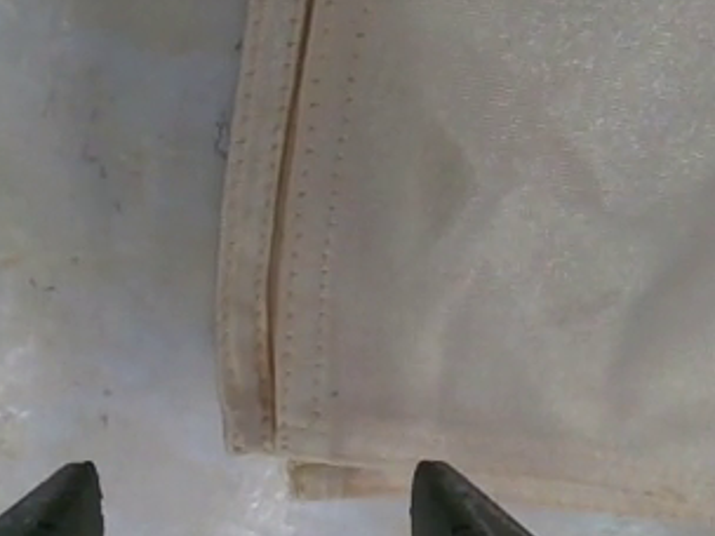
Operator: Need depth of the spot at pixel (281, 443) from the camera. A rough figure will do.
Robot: 18 centimetres.
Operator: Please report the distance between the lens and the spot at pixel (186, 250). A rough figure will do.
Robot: 15 centimetres.
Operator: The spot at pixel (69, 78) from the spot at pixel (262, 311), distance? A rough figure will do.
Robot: 5 centimetres.
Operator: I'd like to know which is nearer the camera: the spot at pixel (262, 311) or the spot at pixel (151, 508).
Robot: The spot at pixel (262, 311).
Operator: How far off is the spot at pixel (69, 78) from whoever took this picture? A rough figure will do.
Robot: 14 centimetres.
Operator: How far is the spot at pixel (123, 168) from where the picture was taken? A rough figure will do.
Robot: 14 centimetres.
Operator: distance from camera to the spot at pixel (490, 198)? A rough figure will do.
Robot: 15 centimetres.
